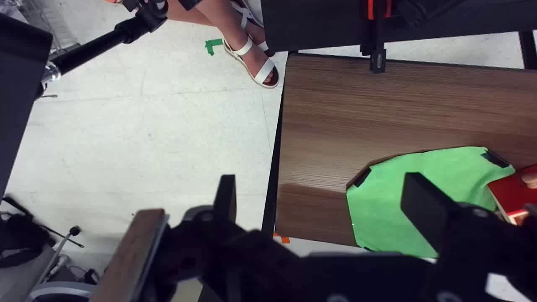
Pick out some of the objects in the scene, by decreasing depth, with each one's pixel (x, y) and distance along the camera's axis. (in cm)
green tape: [209, 44], 126.3 cm
green cloth: [379, 223], 69.1 cm

